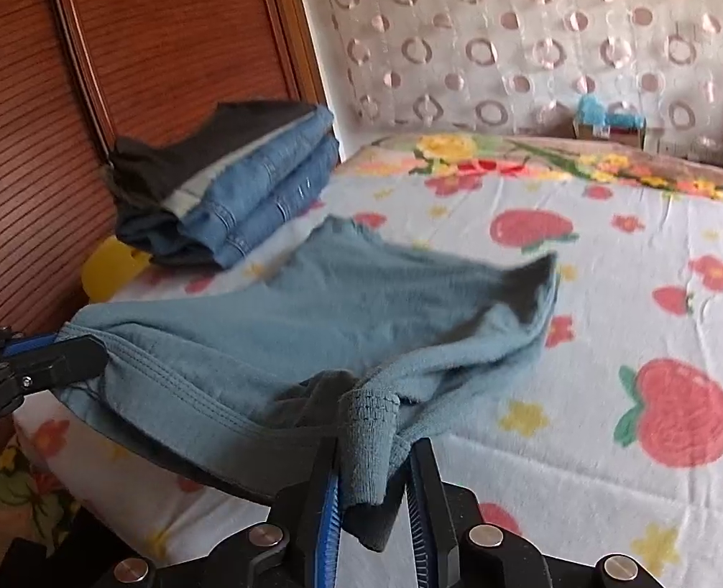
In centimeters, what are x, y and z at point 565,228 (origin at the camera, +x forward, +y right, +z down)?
(37.4, 18.4, -6.3)

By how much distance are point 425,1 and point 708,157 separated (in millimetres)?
1480

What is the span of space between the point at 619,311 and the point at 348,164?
125.1 cm

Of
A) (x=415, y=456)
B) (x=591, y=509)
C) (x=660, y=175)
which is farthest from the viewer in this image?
(x=660, y=175)

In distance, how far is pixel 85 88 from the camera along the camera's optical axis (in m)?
0.753

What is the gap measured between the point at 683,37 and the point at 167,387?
214.4 cm

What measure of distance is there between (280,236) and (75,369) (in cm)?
32.4

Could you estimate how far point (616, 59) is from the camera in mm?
1522

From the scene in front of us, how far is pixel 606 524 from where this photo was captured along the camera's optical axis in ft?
0.537

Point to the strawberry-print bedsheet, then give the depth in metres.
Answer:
(700, 496), 0.155 metres

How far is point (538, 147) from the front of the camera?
1.312 m

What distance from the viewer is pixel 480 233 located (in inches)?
15.62

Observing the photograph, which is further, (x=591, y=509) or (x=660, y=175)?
(x=660, y=175)

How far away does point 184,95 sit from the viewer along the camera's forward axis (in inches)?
39.12

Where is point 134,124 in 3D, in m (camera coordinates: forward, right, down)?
(0.887, -0.523, -0.404)

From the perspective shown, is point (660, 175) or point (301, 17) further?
point (301, 17)

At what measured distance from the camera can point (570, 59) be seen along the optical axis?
1.631m

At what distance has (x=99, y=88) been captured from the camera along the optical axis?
2.572 ft
